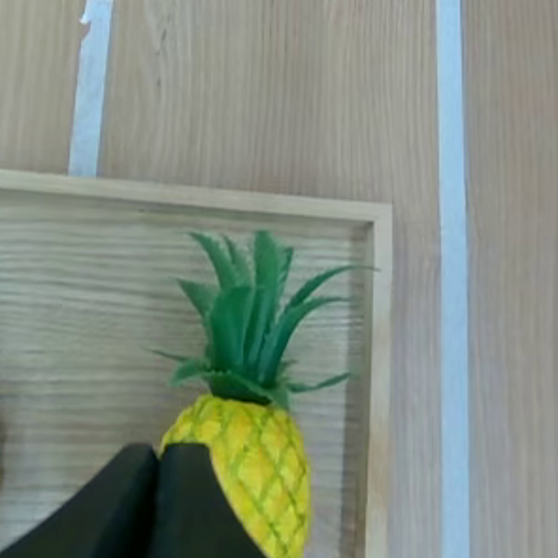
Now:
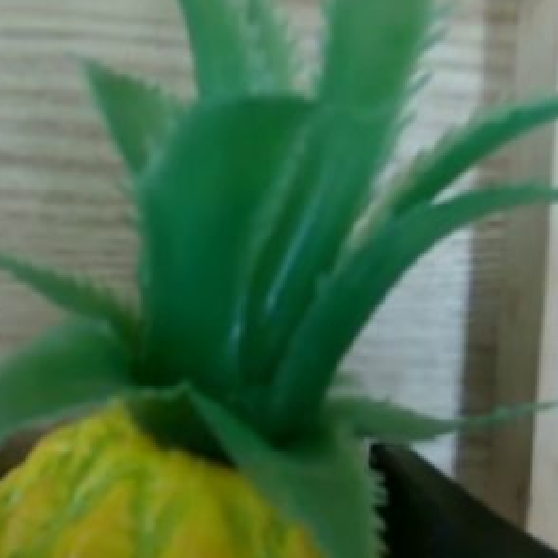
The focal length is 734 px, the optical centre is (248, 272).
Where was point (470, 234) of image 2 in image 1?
[347, 328]
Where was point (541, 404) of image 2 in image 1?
[373, 395]
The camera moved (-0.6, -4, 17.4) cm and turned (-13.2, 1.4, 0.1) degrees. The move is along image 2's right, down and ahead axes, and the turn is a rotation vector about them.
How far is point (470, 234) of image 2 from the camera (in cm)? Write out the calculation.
Match in image 1: (347, 328)
Lens distortion: small
Corrected for the turn = (347, 328) rotated by (13.2, -1.4, -0.1) degrees = (329, 158)
Parallax in x = 329 - 470 = -141 px
Pixels from centre = 329 - 248 = 81 px
Depth = (focal length · move right - pixels from centre · move ahead) / parallax = (734 · (-0.6) - 81 · 17.4) / (-141) = (-440.4 - 1409.4) / (-141) = -1849.8 / (-141) = 13.1 cm
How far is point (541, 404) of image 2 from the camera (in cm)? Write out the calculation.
Match in image 1: (373, 395)
Lens distortion: small
Corrected for the turn = (373, 395) rotated by (13.2, -1.4, -0.1) degrees = (353, 224)
Parallax in x = 353 - 541 = -188 px
Pixels from centre = 353 - 248 = 105 px
Depth = (focal length · move right - pixels from centre · move ahead) / parallax = (734 · (-0.6) - 105 · 17.4) / (-188) = (-440.4 - 1827) / (-188) = -2267.4 / (-188) = 12.1 cm
